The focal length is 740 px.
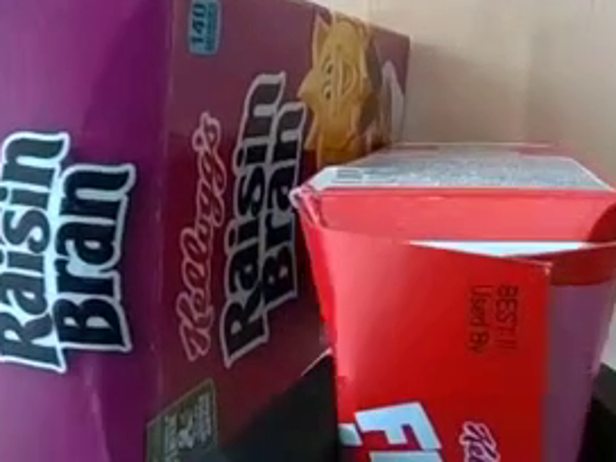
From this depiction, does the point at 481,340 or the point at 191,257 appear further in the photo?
the point at 191,257

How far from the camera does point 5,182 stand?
95 millimetres

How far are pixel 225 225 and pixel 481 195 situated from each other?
0.141 ft

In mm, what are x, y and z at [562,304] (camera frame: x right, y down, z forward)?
(27, 8, 75)

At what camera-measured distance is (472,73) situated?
0.19m

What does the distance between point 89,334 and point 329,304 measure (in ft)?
0.11

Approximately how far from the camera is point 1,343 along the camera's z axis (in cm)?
9.9

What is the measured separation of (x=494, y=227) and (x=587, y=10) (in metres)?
0.13

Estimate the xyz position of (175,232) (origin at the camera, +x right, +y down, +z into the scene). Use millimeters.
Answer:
(-17, 0, 98)

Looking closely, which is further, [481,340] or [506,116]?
[506,116]

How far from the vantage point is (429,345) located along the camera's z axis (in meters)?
0.08

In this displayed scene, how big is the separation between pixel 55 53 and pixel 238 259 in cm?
3.9

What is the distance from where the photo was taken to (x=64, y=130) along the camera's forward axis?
92 millimetres

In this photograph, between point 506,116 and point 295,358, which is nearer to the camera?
point 295,358

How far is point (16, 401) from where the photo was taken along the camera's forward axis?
0.10m

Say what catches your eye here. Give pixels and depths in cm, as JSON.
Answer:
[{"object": "magenta cereal box", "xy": [98, 259], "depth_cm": 9.4}, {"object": "red cereal box", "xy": [458, 415], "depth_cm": 7.9}]

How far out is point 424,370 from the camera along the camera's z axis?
0.08 metres

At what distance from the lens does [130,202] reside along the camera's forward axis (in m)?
0.09
